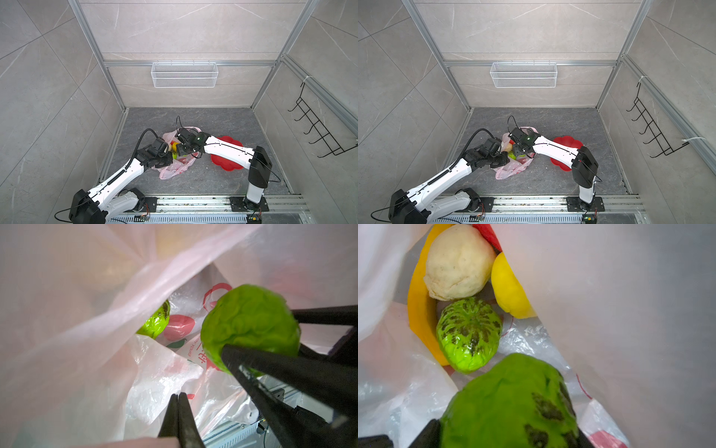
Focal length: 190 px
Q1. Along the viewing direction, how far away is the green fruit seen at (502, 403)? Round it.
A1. The estimated depth of the green fruit seen at (502, 403) from the camera is 0.08 m.

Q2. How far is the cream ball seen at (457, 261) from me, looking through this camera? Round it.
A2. The camera sees the cream ball seen at (457, 261) at a depth of 0.16 m.

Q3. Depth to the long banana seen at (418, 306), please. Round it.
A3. From the viewpoint of this photo, the long banana seen at (418, 306) is 0.19 m away.

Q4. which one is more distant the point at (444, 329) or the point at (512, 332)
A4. In terms of distance to the camera, between the point at (444, 329) and the point at (512, 332) the larger belongs to the point at (512, 332).

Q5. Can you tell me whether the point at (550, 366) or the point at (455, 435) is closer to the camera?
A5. Weighing the point at (550, 366) against the point at (455, 435) for camera distance, the nearer is the point at (455, 435).

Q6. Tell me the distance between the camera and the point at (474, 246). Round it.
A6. Relative to the camera, the point at (474, 246) sits at a depth of 0.16 m.

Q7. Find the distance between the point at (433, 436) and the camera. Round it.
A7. As far as I can tell, the point at (433, 436) is 0.08 m from the camera.

